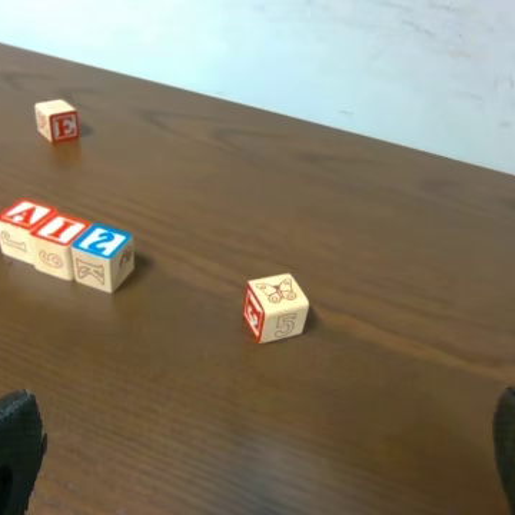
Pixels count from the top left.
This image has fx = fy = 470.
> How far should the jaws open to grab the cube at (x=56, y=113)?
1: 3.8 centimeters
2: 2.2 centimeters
1
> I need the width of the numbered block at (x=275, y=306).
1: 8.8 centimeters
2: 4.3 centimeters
2
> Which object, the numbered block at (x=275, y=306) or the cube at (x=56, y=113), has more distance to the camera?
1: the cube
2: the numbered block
1
